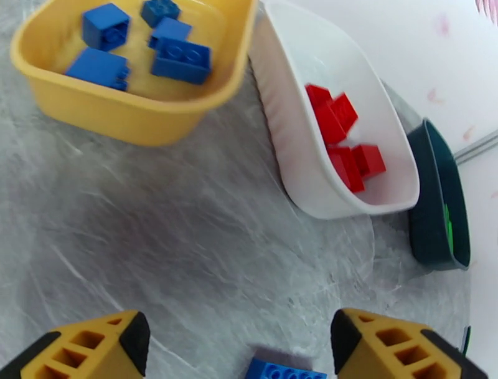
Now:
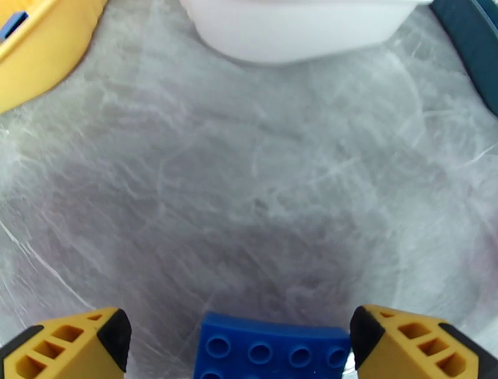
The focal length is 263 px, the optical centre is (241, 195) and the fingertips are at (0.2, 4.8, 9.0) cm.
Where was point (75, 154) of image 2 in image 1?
[172, 227]
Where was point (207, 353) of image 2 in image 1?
out of view
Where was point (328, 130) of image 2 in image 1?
[328, 264]
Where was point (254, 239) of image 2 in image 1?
[284, 319]
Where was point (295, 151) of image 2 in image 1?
[311, 274]
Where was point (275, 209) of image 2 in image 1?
[296, 304]
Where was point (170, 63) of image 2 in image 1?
[255, 185]
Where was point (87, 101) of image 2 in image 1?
[187, 183]
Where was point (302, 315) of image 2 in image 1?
[297, 362]
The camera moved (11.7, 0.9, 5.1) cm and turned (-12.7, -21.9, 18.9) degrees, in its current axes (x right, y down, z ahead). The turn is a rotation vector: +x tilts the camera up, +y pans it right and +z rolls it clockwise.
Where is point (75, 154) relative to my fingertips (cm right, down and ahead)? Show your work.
In image 1: (172, 227)
Lens distortion: too large to triangulate
Depth by eye ~ 12.3 cm
Right of the camera ~ -9.4 cm
Down from the camera ~ -2.3 cm
From the fingertips = (right, down, depth) - fingertips = (-9.4, -2.3, 12.3) - (0.2, 4.8, 9.0) = (-9.6, -7.1, 3.3) cm
If I closed now, would that point be between the fingertips? no
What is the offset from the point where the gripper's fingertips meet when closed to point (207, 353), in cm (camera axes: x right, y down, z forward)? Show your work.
In image 1: out of view, so can't triangulate
Depth by eye ~ 8.6 cm
Right of the camera ~ -1.3 cm
Down from the camera ~ 6.1 cm
From the fingertips = (right, down, depth) - fingertips = (-1.3, 6.1, 8.6) - (0.2, 4.8, 9.0) = (-1.5, 1.3, -0.4) cm
If I closed now, would that point be between the fingertips? yes
